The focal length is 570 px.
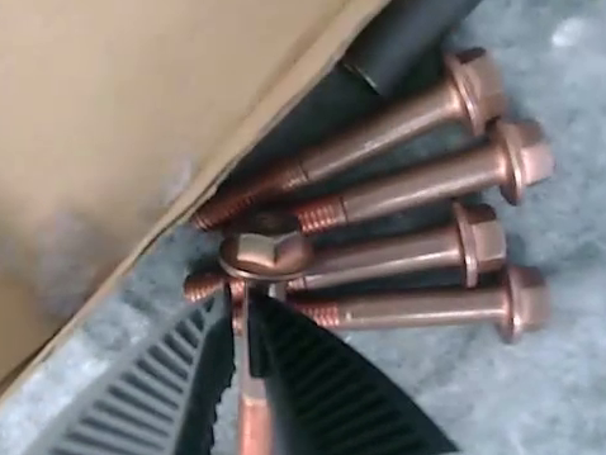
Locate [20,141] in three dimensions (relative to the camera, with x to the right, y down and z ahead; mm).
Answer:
(-72, -22, 146)

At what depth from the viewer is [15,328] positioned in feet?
0.438

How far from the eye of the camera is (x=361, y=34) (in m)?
0.130

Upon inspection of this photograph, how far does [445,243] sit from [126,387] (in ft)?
0.263

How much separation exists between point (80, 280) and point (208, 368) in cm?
6.2

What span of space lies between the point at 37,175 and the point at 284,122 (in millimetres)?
65

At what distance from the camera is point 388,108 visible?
0.136 m

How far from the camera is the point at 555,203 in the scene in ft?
0.459

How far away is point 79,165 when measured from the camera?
0.145 metres

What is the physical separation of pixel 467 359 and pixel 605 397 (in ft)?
0.115

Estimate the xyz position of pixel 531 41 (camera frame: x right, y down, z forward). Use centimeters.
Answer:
(5.1, -4.2, 13.1)

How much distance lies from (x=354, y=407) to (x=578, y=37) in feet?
0.320

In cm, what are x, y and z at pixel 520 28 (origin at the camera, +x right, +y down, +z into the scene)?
(4.9, -4.5, 13.1)

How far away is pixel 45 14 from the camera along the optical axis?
0.141 metres

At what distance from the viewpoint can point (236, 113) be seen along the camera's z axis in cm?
13.8

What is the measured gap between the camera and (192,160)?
141 mm

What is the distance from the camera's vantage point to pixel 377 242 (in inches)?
5.61

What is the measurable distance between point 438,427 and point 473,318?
59mm
